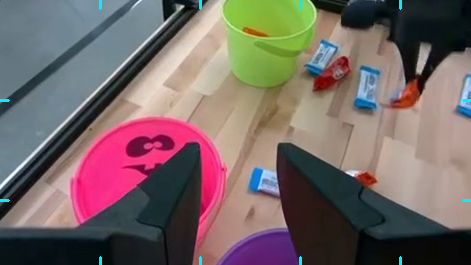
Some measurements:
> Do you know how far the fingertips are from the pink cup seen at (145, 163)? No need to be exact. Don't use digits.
three hundred thirty-seven millimetres
